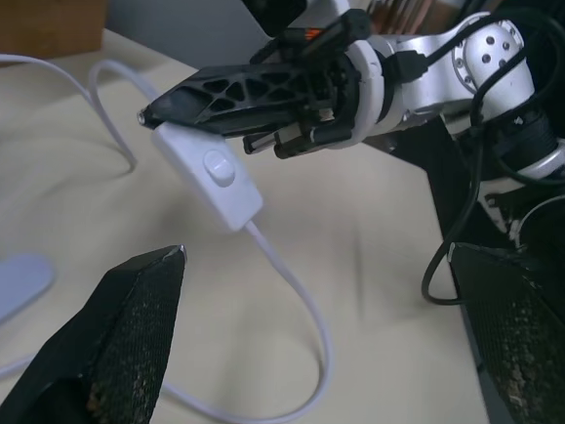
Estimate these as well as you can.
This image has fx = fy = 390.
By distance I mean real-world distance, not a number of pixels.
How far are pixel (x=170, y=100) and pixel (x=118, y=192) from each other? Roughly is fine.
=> I'd say 20 cm.
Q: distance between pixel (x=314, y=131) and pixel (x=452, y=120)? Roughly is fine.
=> About 14 cm, straight-line.
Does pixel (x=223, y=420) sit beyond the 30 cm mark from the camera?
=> nope
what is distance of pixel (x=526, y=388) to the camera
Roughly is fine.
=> Somewhere near 7 cm.
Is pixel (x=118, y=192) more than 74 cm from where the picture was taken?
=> nope
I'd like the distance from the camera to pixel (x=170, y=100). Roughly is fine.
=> 14 cm from the camera.
